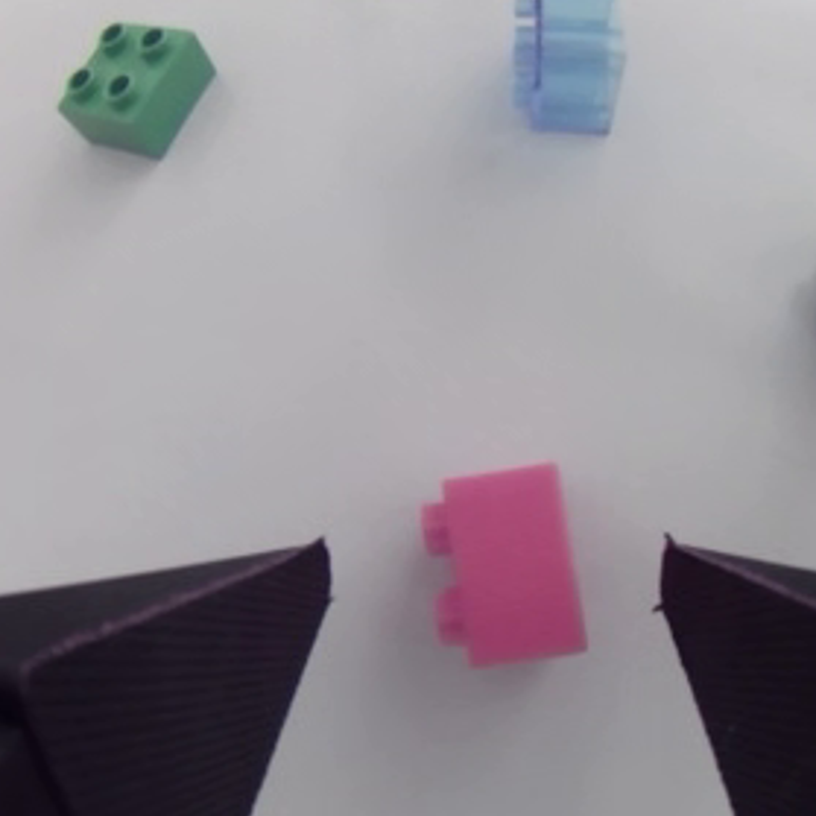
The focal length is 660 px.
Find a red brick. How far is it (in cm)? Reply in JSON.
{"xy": [507, 560], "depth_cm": 10.3}
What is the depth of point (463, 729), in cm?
12.5
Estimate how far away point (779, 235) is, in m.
0.148
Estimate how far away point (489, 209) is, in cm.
15.0
